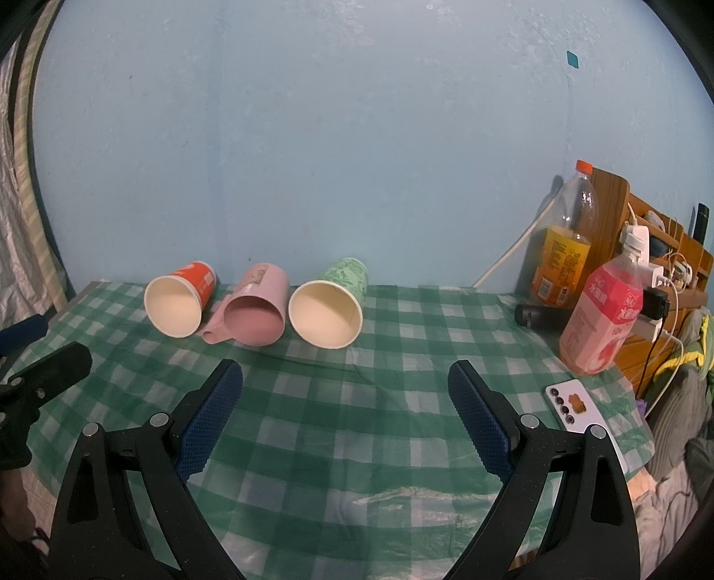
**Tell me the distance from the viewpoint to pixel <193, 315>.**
34.5 centimetres

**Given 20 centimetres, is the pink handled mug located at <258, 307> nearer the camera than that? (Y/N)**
N

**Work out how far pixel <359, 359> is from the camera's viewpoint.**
31.5 centimetres

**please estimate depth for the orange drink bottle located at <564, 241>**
32.6 centimetres

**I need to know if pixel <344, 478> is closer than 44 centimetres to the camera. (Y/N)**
Y

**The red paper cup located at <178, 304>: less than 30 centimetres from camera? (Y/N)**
N

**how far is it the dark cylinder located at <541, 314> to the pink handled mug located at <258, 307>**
42.3 centimetres

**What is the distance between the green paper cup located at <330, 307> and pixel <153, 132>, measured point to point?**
40.2 centimetres

